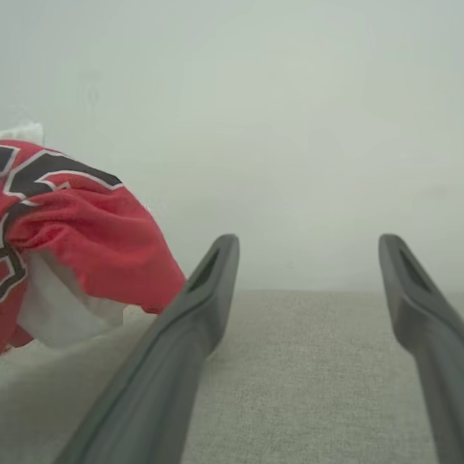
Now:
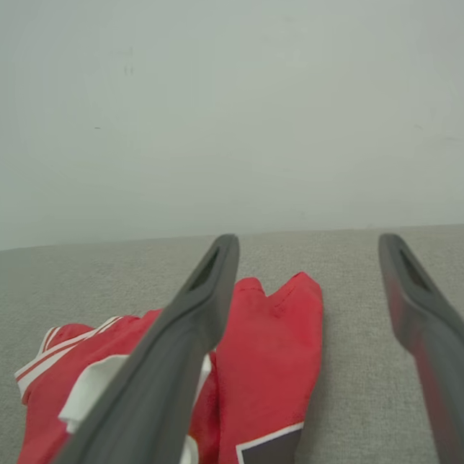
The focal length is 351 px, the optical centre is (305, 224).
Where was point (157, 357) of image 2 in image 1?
on the gripper
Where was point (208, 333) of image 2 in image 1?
on the gripper
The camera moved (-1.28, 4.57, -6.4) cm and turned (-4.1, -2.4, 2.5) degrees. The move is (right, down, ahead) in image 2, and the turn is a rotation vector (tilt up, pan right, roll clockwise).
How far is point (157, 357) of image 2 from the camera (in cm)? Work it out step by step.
In image 1: it moves with the camera, so can't triangulate
Depth by eye ≈ 6.9 cm
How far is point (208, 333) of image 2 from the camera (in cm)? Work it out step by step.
In image 1: it moves with the camera, so can't triangulate
Depth by eye ≈ 8.2 cm
